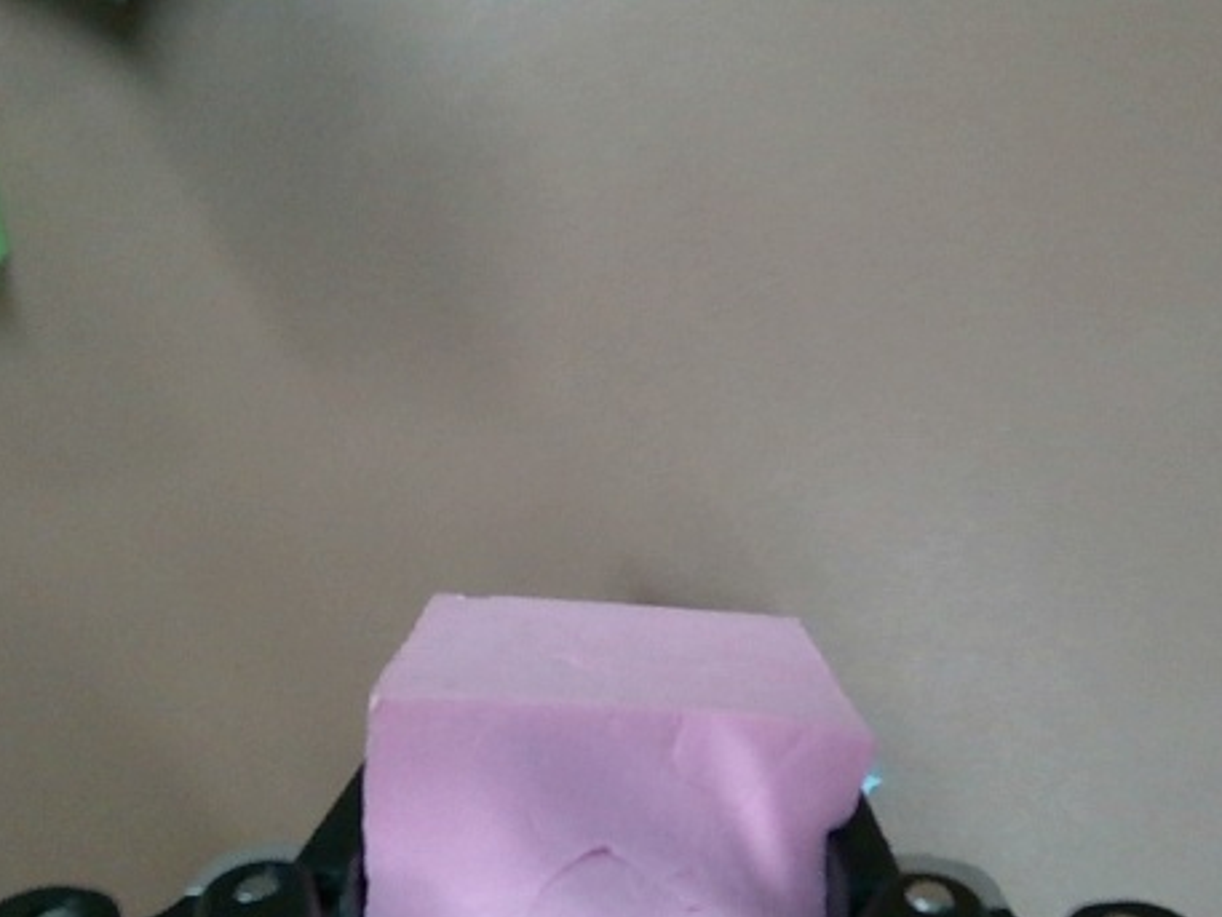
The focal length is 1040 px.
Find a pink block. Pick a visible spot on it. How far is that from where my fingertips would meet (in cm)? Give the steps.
Where the fingertips would meet: at (611, 828), depth ≈ 16.4 cm
Pink block: at (605, 784), depth ≈ 12.2 cm
Forward = object depth − fingertip depth = 12.2 − 16.4 = -4.2 cm
Right of the fingertips ≈ 0.2 cm
Down from the fingertips ≈ -2.1 cm
Total distance = √(forward² + right² + down²) = √((-4.2)² + 0.2² + (-2.1)²) = 4.7 cm
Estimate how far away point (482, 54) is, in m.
0.354
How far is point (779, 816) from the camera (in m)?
0.124
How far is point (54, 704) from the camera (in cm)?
38.4
